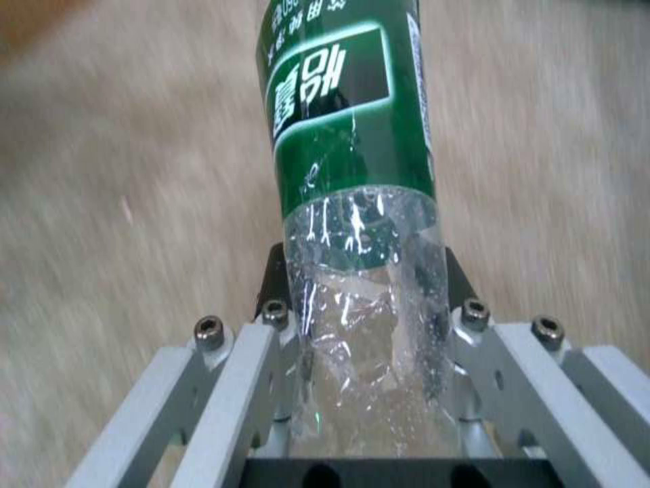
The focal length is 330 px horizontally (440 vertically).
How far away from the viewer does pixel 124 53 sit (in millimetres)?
422

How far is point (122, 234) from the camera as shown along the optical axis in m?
0.29

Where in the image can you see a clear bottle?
(359, 223)

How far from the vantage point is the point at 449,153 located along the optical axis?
0.32 metres

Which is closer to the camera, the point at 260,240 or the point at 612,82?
the point at 260,240

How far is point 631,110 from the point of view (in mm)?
345

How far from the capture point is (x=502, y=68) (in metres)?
0.39

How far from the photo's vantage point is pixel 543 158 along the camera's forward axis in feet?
1.05

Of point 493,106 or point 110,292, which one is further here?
point 493,106

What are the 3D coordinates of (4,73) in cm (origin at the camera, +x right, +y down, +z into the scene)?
(-39.3, -15.6, 40.1)

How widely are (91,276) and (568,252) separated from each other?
39.0cm

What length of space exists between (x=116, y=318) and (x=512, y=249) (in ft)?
1.04

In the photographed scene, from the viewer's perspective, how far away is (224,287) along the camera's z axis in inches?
10.27

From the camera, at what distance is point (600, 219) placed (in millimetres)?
282

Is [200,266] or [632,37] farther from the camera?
[632,37]

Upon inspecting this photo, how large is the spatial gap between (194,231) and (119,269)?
63 mm

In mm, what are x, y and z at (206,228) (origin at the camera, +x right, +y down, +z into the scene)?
(-105, -10, 289)

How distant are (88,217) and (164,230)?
0.244 feet
